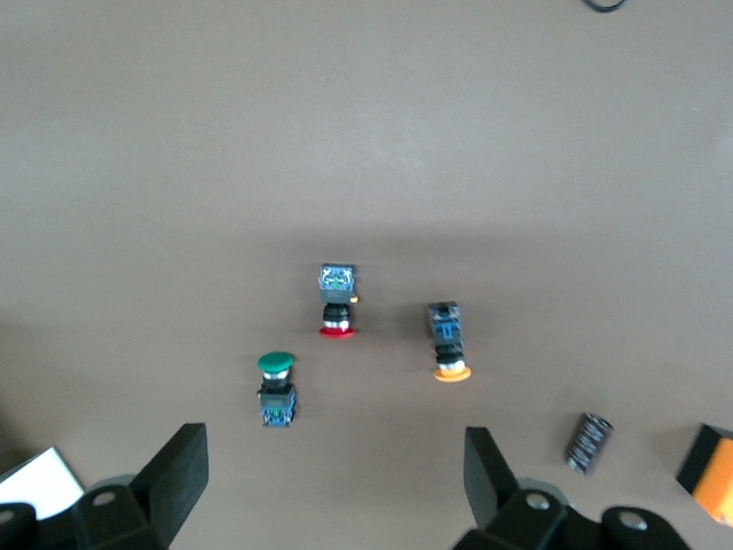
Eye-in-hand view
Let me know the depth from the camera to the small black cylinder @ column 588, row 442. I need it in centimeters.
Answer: I'd estimate 48.7 cm.
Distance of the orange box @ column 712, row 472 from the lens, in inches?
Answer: Roughly 18.5 in.
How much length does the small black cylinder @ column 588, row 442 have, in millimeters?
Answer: It measures roughly 66 mm.
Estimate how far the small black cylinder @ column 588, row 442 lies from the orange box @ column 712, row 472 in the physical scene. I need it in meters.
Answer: About 0.129 m, straight-line.
